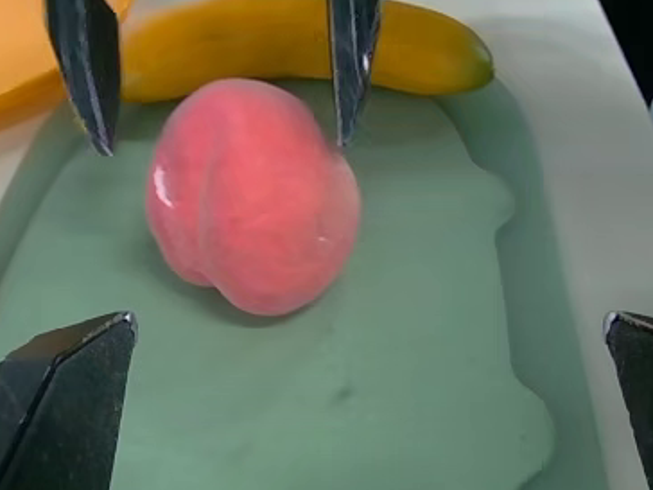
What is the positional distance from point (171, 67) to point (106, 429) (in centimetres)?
23.8

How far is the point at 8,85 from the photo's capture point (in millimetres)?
331

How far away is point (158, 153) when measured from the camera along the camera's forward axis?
0.717 ft

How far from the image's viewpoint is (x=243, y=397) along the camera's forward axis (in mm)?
211

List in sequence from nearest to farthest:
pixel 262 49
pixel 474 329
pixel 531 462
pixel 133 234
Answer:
pixel 531 462
pixel 474 329
pixel 133 234
pixel 262 49

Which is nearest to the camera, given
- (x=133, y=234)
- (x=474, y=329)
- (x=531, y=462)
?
(x=531, y=462)

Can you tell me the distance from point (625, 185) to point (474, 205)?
0.200 feet

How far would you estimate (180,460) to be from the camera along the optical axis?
0.644 feet

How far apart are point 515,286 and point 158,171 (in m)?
0.120

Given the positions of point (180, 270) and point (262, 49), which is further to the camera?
point (262, 49)

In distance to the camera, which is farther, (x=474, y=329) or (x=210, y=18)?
(x=210, y=18)

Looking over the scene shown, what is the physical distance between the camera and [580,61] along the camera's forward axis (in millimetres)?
336

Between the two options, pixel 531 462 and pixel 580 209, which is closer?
pixel 531 462

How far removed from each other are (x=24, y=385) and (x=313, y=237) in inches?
5.58

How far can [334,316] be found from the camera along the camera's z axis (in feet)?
0.755

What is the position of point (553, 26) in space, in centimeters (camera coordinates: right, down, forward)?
(11.2, -10.8, 36.1)

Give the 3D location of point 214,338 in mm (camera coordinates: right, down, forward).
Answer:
(-36, 30, 227)

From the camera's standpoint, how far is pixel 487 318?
0.226 m

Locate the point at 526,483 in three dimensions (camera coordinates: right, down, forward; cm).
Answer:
(5.3, 6.3, 18.4)

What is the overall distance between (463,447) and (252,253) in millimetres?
81

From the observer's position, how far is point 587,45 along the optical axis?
347mm

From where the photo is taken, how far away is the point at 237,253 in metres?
0.206

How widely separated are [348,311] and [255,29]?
13.7cm
